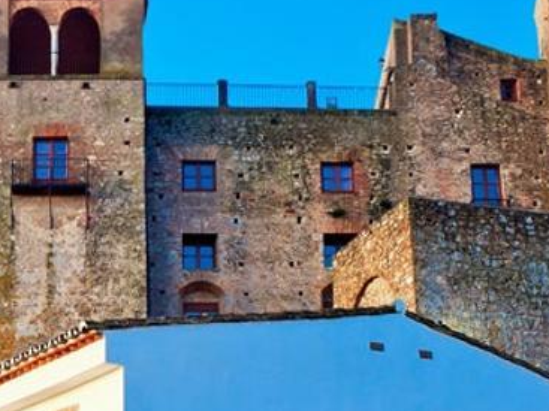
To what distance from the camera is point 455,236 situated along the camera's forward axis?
35543 millimetres

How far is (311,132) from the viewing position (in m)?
47.4

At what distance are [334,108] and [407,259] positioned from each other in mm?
13557

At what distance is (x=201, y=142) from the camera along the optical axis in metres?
47.1

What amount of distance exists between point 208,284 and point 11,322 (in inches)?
207

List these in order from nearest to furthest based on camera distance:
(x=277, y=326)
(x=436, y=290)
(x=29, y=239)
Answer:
1. (x=277, y=326)
2. (x=436, y=290)
3. (x=29, y=239)

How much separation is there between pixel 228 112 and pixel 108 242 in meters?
5.44

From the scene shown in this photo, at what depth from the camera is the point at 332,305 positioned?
4239 cm

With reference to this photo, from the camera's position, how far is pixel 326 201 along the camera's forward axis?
4671 centimetres

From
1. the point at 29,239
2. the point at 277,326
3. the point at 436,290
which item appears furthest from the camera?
the point at 29,239

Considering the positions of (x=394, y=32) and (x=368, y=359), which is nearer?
(x=368, y=359)

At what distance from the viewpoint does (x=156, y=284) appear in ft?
149

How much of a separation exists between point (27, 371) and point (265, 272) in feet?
86.5

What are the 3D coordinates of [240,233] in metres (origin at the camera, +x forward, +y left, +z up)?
(46.16, 0.90, -0.74)

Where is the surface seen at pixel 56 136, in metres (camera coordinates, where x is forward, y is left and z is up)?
(45.67, 5.67, 1.79)

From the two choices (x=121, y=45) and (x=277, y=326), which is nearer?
(x=277, y=326)

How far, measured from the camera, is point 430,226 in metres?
35.5

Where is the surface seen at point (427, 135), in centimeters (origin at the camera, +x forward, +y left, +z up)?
(4681, -399, 184)

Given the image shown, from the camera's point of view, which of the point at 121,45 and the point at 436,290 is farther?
the point at 121,45

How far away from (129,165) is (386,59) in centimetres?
852

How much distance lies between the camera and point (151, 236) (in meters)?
45.9

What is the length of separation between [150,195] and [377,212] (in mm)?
5956

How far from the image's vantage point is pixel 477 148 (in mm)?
46814
